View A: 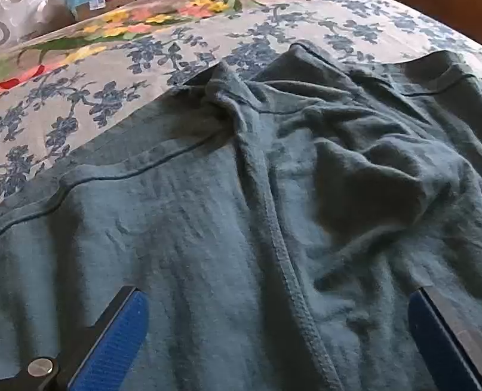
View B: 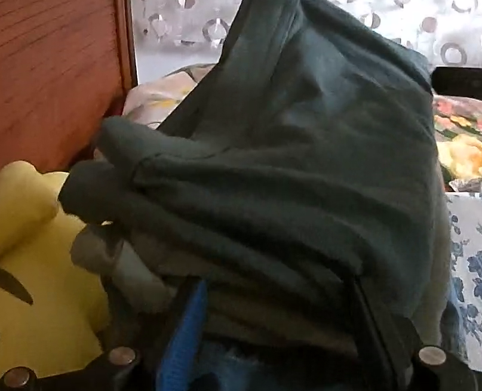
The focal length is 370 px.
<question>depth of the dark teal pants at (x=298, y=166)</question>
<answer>13cm</answer>
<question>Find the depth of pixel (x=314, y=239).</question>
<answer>11cm</answer>
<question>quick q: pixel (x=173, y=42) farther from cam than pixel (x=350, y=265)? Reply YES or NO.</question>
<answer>YES</answer>
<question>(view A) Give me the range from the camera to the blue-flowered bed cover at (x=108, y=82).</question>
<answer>26cm</answer>
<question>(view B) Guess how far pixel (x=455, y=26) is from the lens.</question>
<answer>149cm</answer>
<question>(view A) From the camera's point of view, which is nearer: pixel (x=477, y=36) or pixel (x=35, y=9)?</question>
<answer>Pixel (x=477, y=36)</answer>
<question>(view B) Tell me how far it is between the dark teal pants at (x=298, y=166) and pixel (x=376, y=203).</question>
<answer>3cm</answer>
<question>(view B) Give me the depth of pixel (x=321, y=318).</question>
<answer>11cm</answer>
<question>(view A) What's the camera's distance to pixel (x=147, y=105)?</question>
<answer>22cm</answer>
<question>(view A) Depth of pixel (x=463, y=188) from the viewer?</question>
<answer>15cm</answer>
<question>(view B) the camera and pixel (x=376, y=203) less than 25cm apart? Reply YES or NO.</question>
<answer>YES</answer>
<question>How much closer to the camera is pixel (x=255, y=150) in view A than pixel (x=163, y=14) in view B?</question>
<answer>154cm</answer>
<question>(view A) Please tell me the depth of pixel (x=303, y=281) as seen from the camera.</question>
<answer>14cm</answer>
